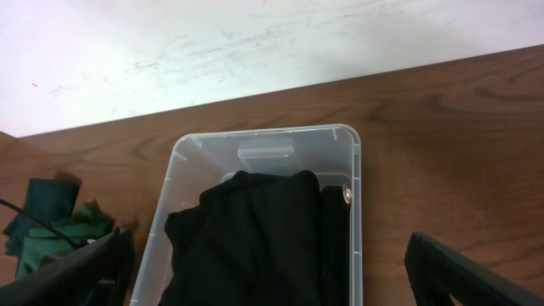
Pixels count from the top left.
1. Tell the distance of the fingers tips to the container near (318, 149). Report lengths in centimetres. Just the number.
31.2
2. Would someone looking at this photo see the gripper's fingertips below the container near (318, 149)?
yes
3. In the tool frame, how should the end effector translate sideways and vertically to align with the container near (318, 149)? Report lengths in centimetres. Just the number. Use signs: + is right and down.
6.8, 9.0
